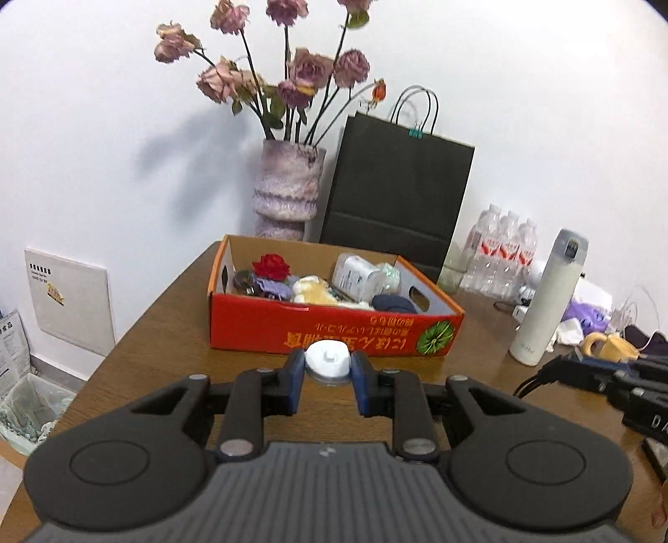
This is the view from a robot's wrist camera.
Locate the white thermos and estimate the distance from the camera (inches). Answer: (547, 301), 16.0 in
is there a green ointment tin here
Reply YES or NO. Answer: NO
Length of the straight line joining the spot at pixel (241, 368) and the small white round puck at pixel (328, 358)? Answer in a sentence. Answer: I get 7.9 in.
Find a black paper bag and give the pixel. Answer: (397, 200)
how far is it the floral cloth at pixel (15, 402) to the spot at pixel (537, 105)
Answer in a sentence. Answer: I can't spot any floral cloth.
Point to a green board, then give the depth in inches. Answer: I'd need a view that shows the green board, and this one doesn't.
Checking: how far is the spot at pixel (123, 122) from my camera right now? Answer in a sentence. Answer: I'd estimate 22.9 in.
